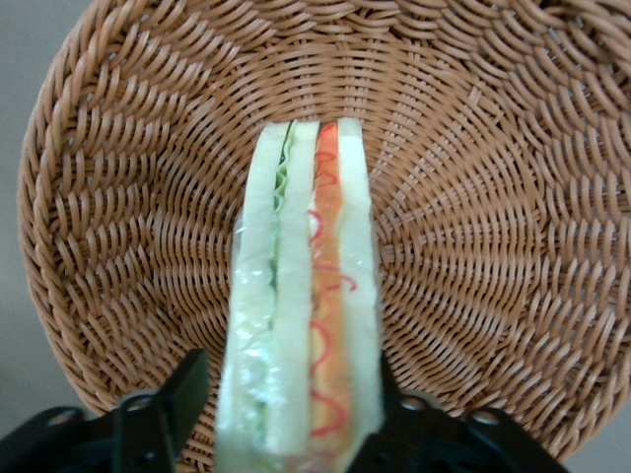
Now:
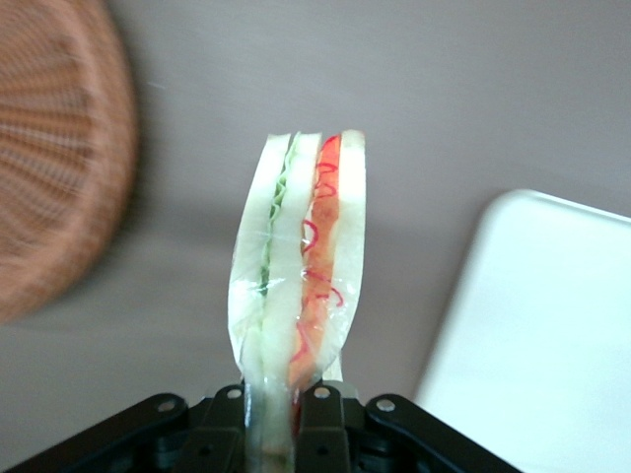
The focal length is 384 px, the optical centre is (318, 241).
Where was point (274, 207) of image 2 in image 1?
moved
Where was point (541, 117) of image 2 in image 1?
out of view
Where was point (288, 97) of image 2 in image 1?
out of view
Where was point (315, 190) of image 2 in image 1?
moved
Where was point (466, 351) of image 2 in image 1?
out of view
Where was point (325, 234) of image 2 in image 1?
moved
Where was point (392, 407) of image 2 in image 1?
on the gripper
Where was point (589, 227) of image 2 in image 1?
out of view
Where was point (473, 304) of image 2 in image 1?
out of view
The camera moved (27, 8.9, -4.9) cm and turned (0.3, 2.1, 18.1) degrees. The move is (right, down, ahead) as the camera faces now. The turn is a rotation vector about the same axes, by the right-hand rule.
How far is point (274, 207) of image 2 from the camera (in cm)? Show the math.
Match in image 1: it moved, so can't triangulate
Depth ≈ 15.8 cm
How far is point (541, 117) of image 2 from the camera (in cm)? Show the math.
Match in image 1: out of view, so can't triangulate
Depth ≈ 28.9 cm
